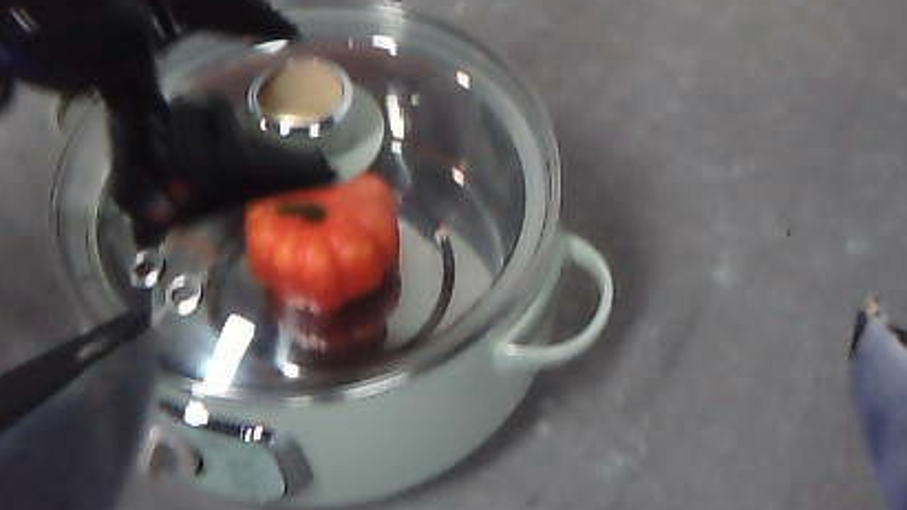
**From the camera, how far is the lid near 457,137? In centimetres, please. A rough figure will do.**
The depth is 56 centimeters.

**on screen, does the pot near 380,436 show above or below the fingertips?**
In the picture, the pot near 380,436 is below the fingertips.

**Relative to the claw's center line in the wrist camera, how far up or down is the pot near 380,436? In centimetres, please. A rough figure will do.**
You need 21 centimeters down.

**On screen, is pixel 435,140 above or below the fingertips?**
Pixel 435,140 appears above the fingertips in the image.

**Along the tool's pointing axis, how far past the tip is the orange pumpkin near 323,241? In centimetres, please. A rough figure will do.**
Still 32 centimeters.

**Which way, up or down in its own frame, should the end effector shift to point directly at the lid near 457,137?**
It's down.

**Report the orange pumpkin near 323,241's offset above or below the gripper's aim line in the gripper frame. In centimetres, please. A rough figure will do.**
Move the gripper 15 centimeters down.

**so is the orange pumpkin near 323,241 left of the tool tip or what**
yes

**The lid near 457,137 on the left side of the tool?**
yes

